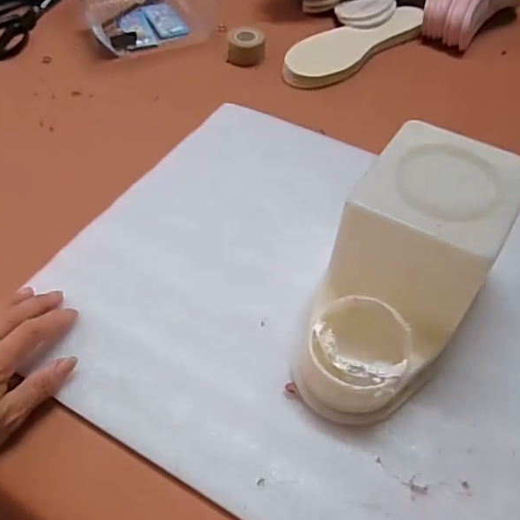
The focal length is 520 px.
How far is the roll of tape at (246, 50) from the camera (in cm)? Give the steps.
Edge pixels: (246, 27), (246, 67)
True span ≈ 5.2 cm
Span in pixels = 67 − 27 = 40 px
Distance = focal length × true span ÷ span in pixels = 520 × 5.2 ÷ 40 = 67.6 cm
